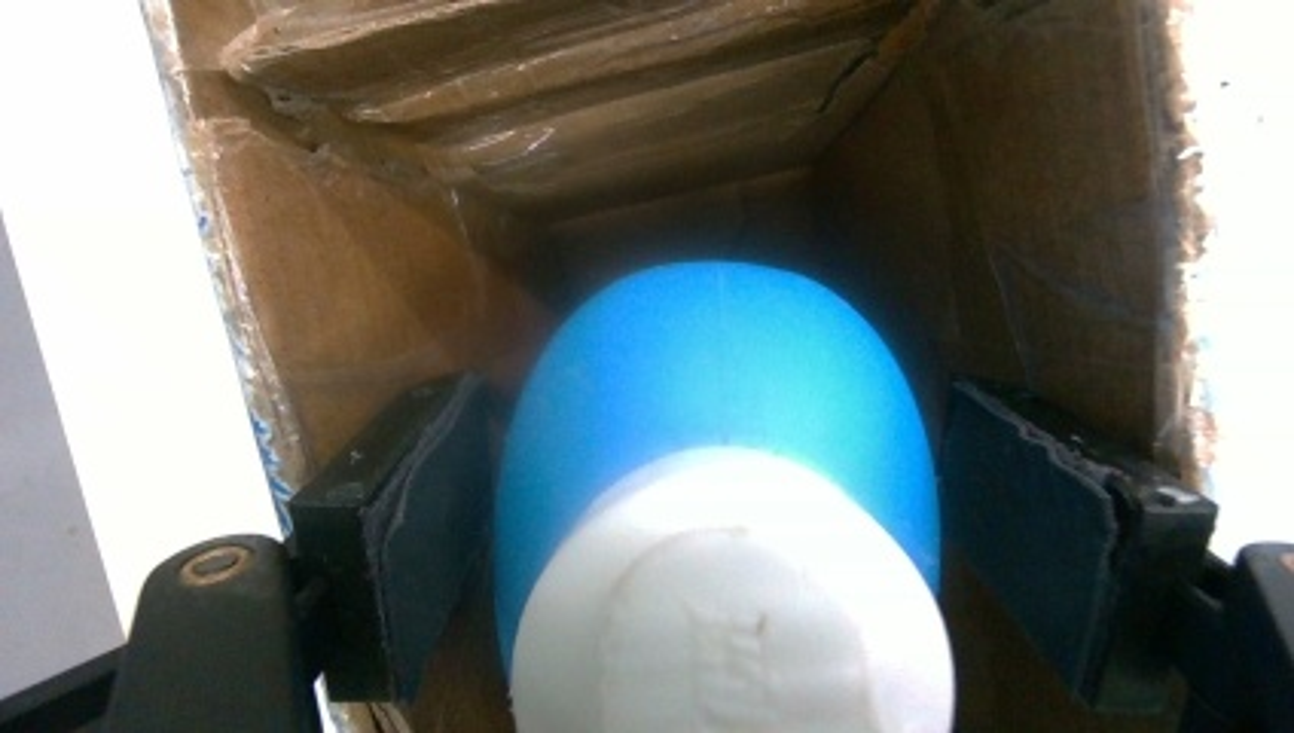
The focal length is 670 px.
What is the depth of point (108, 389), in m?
0.270
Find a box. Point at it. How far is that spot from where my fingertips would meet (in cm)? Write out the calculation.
Where the fingertips would meet: pixel (704, 411), depth ≈ 11.4 cm
Box: pixel (459, 157), depth ≈ 13.2 cm
Ahead = object depth - fingertip depth = 13.2 - 11.4 = 1.8 cm
Right of the fingertips ≈ -4.7 cm
Down from the fingertips ≈ -4.9 cm
Straight-line distance = sqrt(ahead^2 + right^2 + down^2) = sqrt(1.8^2 + (-4.7)^2 + (-4.9)^2) = 7.0 cm
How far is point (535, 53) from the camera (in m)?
0.095
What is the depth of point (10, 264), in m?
0.269
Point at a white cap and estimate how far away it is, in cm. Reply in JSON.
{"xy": [733, 612], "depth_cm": 5.2}
